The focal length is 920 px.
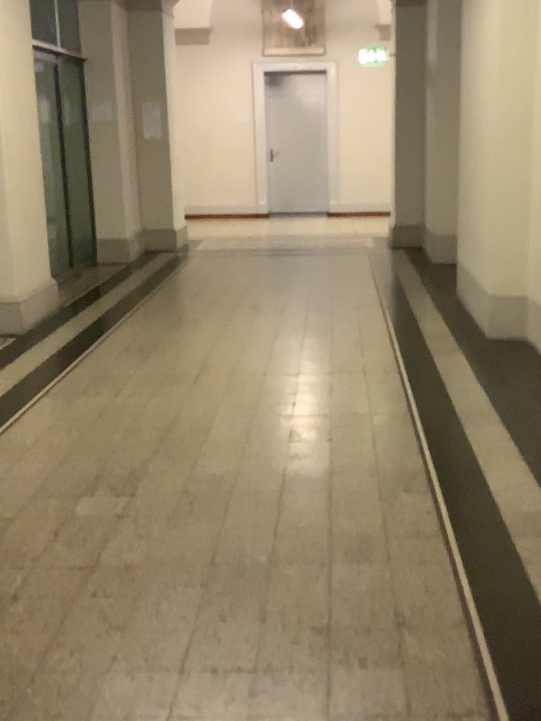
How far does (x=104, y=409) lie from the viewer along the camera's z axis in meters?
4.86

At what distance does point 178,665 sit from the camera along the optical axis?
2.58 m

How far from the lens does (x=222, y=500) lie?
144 inches

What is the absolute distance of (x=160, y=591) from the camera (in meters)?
2.98

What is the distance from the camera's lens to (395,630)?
270 cm

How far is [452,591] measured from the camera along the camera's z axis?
2.90 metres

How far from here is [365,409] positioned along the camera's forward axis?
15.5 feet

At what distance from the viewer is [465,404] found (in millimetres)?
4759

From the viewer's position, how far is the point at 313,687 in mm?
2455

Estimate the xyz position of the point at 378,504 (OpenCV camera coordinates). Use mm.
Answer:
(418, 556, 3567)
